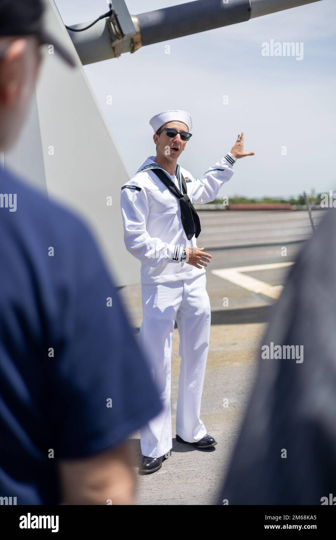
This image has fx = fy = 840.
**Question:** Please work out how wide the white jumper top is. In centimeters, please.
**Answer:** Roughly 49 cm

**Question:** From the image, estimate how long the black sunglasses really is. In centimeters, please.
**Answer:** Roughly 17 cm

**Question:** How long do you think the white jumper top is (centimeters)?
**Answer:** Roughly 78 cm

